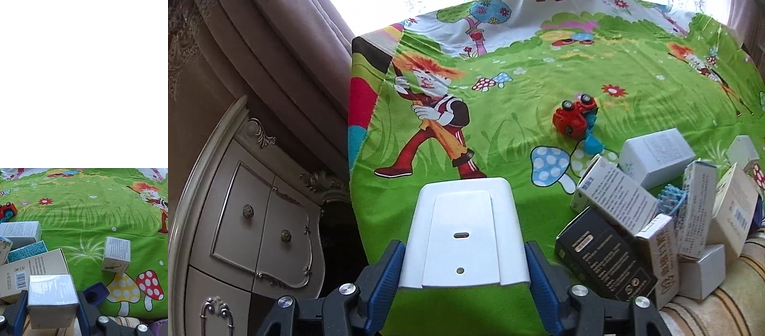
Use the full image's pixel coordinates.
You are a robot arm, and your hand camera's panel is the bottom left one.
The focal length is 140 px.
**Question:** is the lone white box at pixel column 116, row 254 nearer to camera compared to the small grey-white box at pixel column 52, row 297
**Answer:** no

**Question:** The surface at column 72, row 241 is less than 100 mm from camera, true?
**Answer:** no

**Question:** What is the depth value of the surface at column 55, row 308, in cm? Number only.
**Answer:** 9.3

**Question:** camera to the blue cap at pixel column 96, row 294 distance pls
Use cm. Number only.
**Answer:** 17.9

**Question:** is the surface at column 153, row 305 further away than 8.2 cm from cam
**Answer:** yes

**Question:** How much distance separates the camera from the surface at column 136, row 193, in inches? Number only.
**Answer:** 14.6

